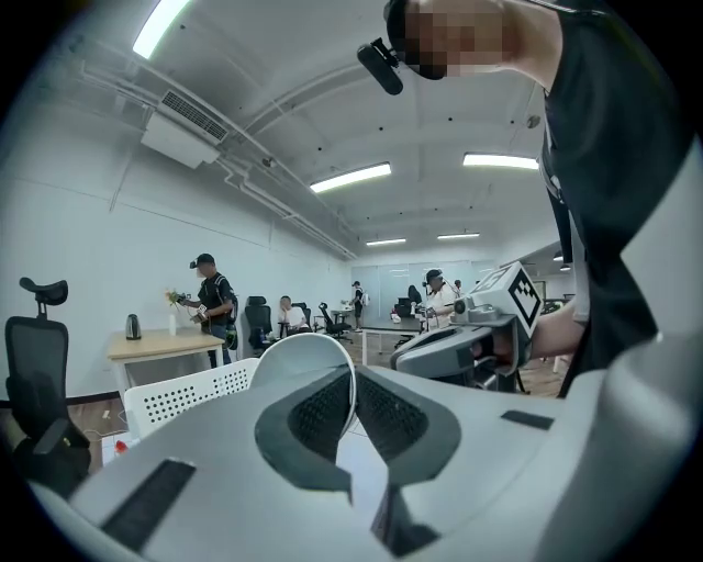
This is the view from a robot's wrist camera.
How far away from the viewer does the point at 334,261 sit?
I'd estimate 5.7 m.
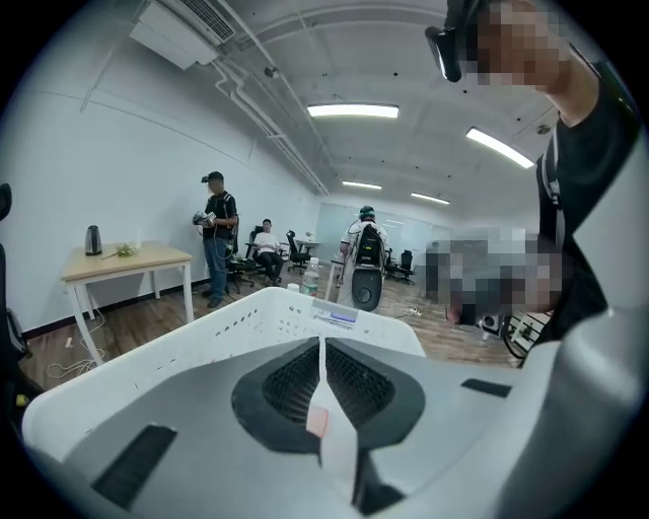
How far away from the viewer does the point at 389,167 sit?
I'd estimate 4.2 m.
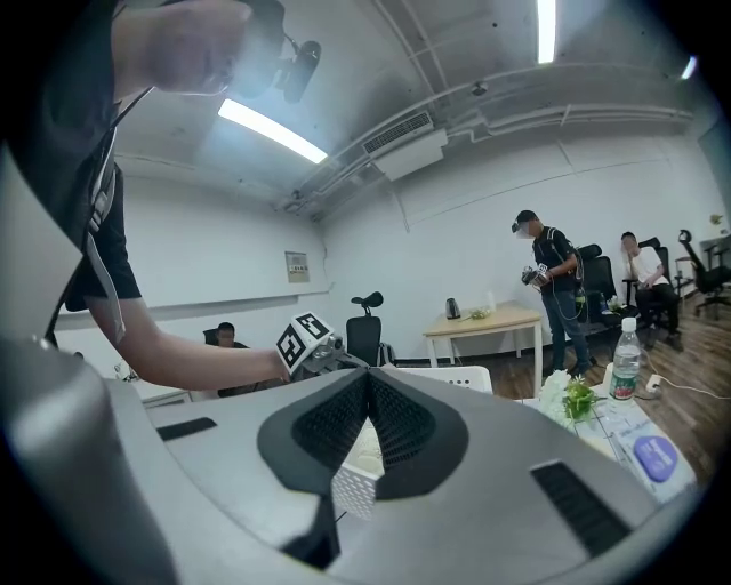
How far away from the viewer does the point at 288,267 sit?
I'd estimate 2.9 m.
